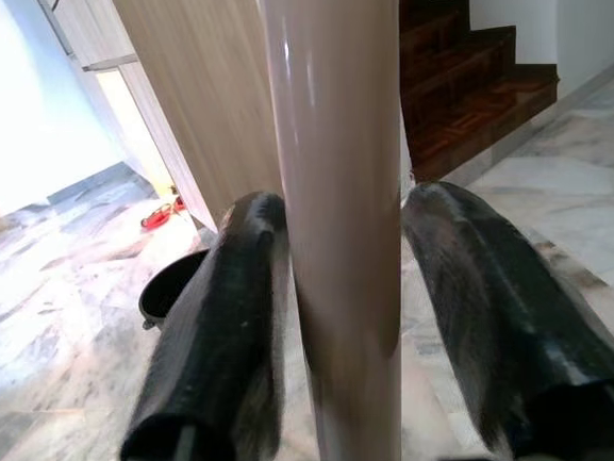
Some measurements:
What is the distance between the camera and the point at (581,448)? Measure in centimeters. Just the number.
8.0
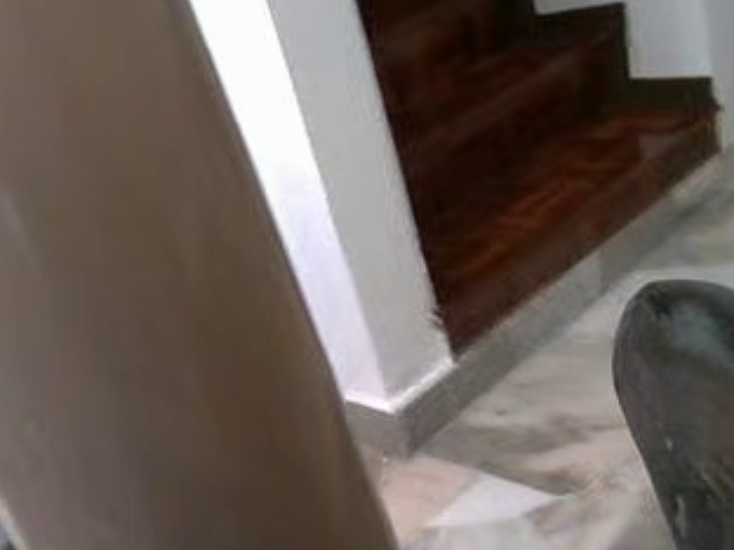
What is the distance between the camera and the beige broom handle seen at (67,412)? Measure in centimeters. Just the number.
6.0
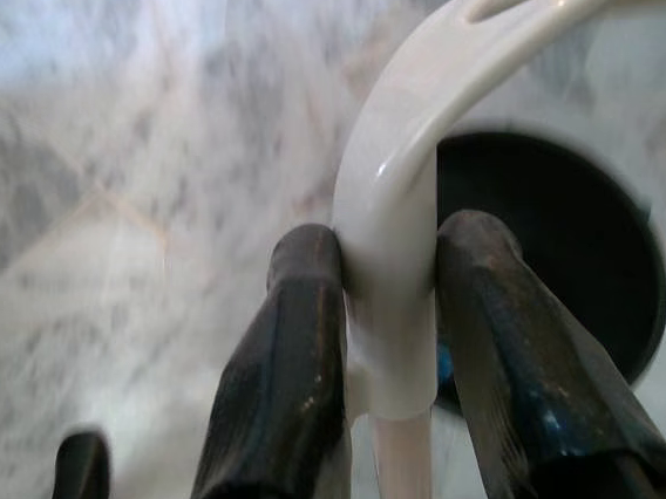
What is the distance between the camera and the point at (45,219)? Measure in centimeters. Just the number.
76.1
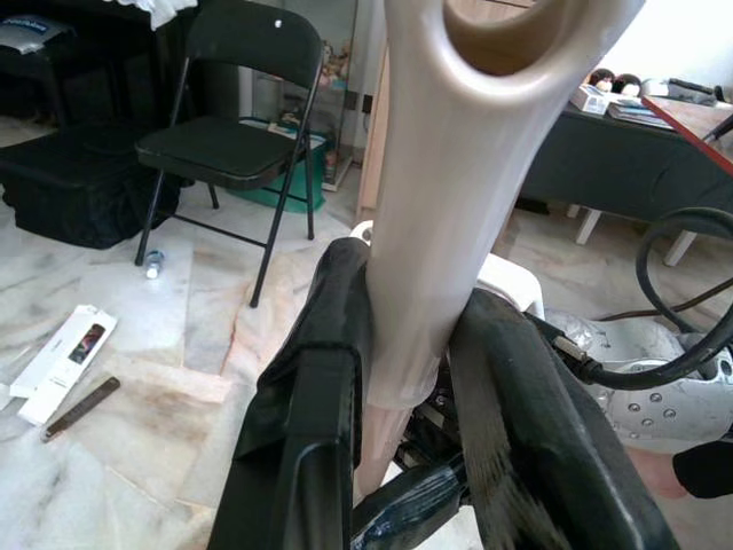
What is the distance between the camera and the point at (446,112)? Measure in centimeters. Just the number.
5.9
